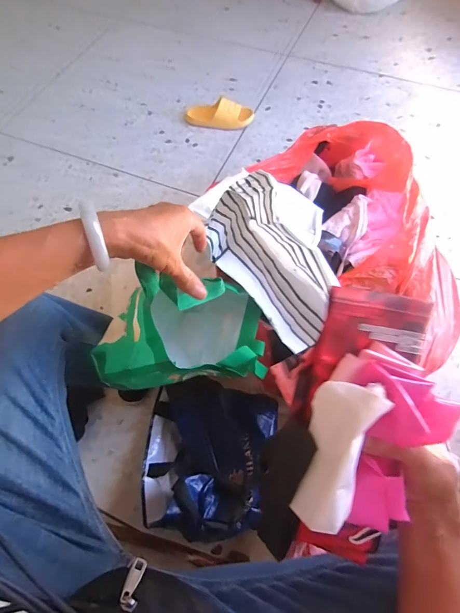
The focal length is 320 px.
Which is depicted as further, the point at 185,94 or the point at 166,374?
the point at 185,94

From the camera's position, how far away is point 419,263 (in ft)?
2.334

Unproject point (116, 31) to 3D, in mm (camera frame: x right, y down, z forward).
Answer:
(-542, -1308, 1544)

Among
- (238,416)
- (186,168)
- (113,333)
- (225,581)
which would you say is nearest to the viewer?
(225,581)

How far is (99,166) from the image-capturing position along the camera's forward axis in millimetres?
1160

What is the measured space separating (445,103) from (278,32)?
85.4 centimetres

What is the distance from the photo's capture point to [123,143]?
1.212 meters

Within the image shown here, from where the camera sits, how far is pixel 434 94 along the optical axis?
52.55 inches

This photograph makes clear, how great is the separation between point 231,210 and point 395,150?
0.461 meters

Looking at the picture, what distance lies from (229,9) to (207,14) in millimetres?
115

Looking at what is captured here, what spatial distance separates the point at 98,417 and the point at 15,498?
1.493ft

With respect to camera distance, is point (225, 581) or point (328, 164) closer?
point (225, 581)

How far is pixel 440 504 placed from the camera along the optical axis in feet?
0.926

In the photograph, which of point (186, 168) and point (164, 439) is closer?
point (164, 439)

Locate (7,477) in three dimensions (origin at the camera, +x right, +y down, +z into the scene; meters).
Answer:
(-0.247, 0.190, 0.360)

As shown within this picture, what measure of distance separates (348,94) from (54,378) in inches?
58.97

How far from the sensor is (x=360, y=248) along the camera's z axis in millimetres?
745

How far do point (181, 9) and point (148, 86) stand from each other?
65.3 cm

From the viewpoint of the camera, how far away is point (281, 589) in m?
0.345

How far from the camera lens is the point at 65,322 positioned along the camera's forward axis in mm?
484

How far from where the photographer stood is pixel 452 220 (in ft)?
3.336

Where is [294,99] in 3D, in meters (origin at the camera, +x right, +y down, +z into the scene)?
(0.258, -0.831, 1.304)

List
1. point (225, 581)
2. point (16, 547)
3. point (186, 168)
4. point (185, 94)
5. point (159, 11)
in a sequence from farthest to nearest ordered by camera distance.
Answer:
1. point (159, 11)
2. point (185, 94)
3. point (186, 168)
4. point (225, 581)
5. point (16, 547)
